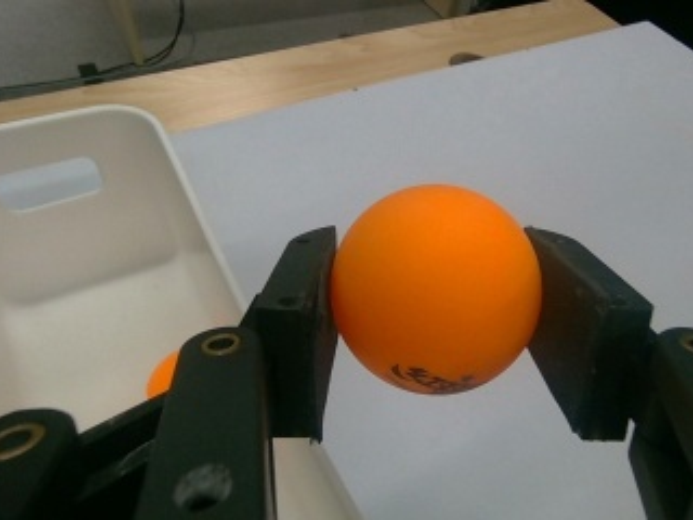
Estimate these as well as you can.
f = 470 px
**how far is it the surface at x=302, y=100 to the surface at x=336, y=384
(in centimetres)**
26.3

**From the camera's point of view, is the surface at x=336, y=384 or the surface at x=273, y=215 farther away?**
surface at x=273, y=215

**distance from the surface at x=55, y=217 to the surface at x=237, y=120 (centimetres)?**
16.3

**Can you tell how far the surface at x=55, y=217 is from the camera (centimetres)?**
23.0

**I'd like the distance from the camera to the surface at x=247, y=284. (in centimetres)**
27.7

